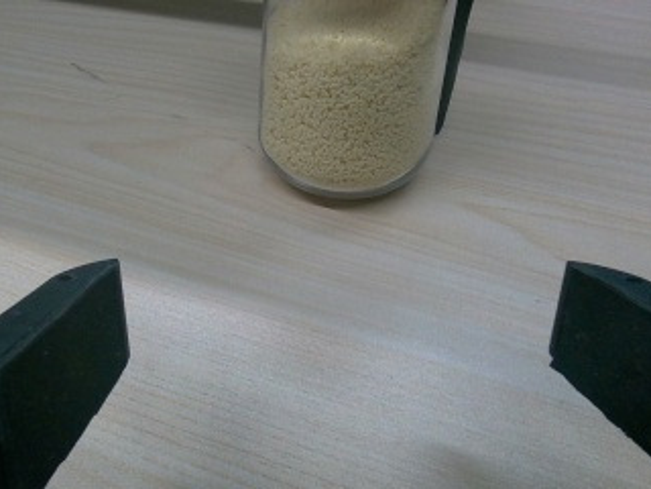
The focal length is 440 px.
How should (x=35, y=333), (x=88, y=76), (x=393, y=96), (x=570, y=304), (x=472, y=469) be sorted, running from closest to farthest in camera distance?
1. (x=35, y=333)
2. (x=570, y=304)
3. (x=472, y=469)
4. (x=393, y=96)
5. (x=88, y=76)

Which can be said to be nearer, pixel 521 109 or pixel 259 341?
pixel 259 341

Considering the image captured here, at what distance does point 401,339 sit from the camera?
0.189m

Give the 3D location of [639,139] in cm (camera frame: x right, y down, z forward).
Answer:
(19.3, -6.5, 28.4)

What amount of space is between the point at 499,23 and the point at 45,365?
42.7cm

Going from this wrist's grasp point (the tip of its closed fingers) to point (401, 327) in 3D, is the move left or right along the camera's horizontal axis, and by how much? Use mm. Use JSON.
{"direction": "right", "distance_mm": 31}

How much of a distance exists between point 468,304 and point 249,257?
103 mm

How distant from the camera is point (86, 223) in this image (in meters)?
0.218

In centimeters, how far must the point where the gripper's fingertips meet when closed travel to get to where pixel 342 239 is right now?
11.1

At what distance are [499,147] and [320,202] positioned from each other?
0.120m

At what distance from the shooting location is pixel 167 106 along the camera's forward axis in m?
0.285

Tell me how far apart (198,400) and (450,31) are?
0.206m

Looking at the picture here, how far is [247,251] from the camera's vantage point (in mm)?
214

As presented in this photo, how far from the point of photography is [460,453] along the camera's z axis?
0.161 meters

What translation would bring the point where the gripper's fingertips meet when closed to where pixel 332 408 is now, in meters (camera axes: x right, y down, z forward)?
(0.001, 0.056, 0.055)

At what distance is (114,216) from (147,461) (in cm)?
12.4

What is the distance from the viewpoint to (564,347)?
0.096m

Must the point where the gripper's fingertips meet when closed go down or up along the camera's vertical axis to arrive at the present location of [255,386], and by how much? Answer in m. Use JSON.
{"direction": "down", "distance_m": 0.049}

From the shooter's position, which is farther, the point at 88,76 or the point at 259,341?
the point at 88,76

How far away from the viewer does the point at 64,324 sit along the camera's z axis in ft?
0.214

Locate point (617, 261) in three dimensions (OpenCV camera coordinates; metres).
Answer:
(0.140, 0.008, 0.221)

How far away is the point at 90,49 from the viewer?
326mm

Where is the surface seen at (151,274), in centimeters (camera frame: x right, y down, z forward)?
(-8.1, 1.4, 20.1)

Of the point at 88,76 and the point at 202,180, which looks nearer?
the point at 202,180

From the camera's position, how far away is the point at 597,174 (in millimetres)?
262

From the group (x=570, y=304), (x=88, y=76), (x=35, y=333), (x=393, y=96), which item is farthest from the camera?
(x=88, y=76)
